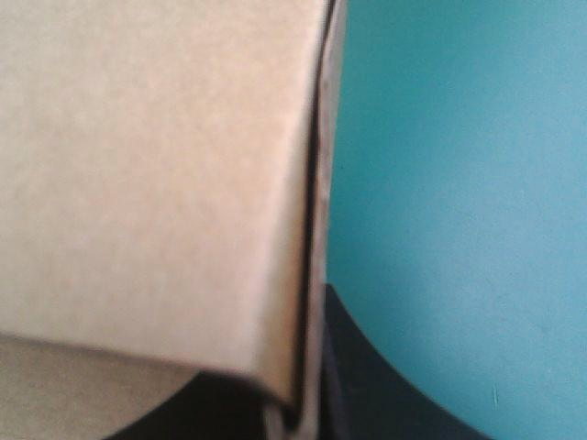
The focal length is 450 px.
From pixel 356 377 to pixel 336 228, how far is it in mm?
170

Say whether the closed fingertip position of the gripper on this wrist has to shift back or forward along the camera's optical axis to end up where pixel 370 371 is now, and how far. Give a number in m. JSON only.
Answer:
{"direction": "back", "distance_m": 0.043}

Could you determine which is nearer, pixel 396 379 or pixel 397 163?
pixel 396 379

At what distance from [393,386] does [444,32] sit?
0.240 metres

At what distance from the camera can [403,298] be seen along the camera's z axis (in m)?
0.210

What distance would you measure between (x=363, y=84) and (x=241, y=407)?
0.231 metres

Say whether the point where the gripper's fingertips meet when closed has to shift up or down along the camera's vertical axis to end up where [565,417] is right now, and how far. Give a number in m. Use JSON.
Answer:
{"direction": "down", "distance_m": 0.058}

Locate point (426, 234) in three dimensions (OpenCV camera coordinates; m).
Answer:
(0.066, 0.017, 0.223)

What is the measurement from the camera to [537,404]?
0.189m

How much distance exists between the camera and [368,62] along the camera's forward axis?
0.899 feet

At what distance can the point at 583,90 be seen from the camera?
0.760ft

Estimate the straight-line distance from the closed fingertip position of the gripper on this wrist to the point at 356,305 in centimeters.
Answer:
10.4

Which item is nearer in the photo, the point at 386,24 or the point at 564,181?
the point at 564,181

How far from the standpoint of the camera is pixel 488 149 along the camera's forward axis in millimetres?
234

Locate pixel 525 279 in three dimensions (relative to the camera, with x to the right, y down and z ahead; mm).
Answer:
(104, 36, 204)

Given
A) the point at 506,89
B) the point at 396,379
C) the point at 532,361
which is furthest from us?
the point at 506,89

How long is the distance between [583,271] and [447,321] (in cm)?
6.4

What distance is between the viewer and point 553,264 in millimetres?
205

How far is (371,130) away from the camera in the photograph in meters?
0.258

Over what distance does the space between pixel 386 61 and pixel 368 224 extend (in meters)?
0.101

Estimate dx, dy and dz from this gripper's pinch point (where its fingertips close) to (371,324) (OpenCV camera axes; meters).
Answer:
(0.035, 0.026, 0.090)

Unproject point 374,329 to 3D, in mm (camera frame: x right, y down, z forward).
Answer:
(38, 61, 211)

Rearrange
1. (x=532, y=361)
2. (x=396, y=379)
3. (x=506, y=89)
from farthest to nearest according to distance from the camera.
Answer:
(x=506, y=89) → (x=532, y=361) → (x=396, y=379)

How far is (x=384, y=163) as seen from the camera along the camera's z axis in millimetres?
249

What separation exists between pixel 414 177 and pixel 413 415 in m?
0.186

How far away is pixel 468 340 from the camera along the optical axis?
0.650 ft

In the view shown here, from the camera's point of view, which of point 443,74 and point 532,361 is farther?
point 443,74
